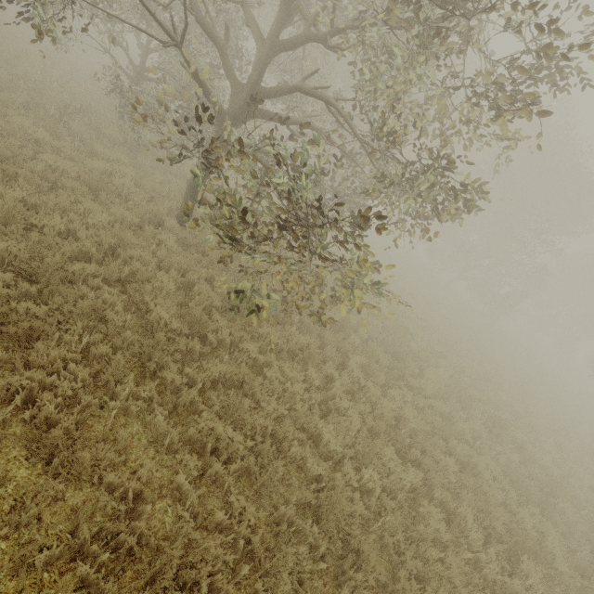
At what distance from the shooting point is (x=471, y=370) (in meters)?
12.6

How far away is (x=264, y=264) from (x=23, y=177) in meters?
6.18

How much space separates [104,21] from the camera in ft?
37.4

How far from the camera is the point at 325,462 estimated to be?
5.31 metres

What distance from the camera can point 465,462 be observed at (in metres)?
7.68

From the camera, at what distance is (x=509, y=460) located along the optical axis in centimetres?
853

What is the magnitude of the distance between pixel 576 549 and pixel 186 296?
11101mm

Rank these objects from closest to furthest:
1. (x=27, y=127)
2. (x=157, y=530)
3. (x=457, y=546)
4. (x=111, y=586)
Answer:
(x=111, y=586)
(x=157, y=530)
(x=457, y=546)
(x=27, y=127)

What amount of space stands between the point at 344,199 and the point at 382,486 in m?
8.77

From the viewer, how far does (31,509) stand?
2.86 m

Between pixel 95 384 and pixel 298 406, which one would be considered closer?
pixel 95 384

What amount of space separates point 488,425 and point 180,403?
10.2m

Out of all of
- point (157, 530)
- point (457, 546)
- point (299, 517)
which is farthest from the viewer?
point (457, 546)

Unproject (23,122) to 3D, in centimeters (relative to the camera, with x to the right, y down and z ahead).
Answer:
(-773, -495, 840)

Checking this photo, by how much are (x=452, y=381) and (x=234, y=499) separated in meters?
9.62

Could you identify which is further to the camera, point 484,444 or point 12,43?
point 12,43

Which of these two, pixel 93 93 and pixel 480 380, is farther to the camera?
pixel 93 93

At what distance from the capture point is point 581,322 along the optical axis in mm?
31469

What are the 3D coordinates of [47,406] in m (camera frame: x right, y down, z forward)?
(-3.07, 1.35, 3.66)

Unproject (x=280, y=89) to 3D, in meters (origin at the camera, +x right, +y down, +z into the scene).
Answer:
(-0.39, -4.98, 7.14)

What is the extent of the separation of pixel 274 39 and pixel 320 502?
31.3ft

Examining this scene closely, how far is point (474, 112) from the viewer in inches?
165

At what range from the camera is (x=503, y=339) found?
23.8 meters
